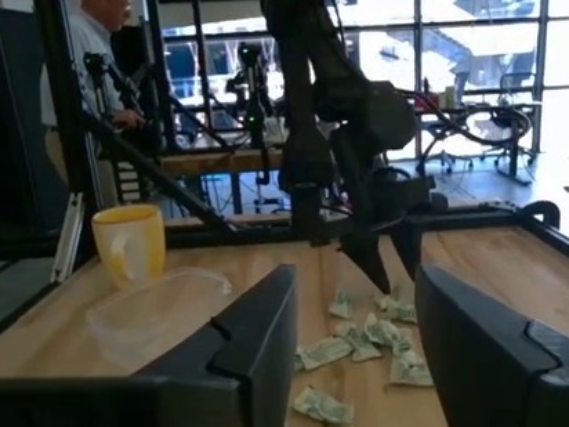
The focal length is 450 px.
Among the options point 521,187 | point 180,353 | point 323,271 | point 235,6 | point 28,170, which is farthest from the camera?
point 235,6

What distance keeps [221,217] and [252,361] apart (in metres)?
0.715

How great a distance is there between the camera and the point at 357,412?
355 mm

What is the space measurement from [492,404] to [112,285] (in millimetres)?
644

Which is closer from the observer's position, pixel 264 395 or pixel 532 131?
pixel 264 395

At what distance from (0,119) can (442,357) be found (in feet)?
11.213

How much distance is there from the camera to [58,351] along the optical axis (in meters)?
0.490

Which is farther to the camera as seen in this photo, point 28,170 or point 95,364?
point 28,170

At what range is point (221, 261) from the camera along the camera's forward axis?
701 mm

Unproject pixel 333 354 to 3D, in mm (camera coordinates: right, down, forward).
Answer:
(48, 136, 432)

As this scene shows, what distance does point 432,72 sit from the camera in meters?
4.209

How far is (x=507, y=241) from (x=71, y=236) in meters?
0.681

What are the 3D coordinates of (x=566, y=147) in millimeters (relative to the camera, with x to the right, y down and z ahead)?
(2751, -646, 4147)

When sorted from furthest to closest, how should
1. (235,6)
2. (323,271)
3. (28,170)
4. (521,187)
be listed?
(235,6) → (521,187) → (28,170) → (323,271)

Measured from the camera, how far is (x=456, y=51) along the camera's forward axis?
13.577ft

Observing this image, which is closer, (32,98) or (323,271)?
(323,271)

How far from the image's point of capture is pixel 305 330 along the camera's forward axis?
0.484 m

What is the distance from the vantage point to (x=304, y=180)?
0.727m

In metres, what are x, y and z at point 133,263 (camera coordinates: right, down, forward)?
(-0.189, 0.063, 0.584)

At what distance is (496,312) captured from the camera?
0.257 ft

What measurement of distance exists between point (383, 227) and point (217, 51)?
3859mm

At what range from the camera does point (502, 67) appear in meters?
4.115

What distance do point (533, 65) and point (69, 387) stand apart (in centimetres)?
489.9
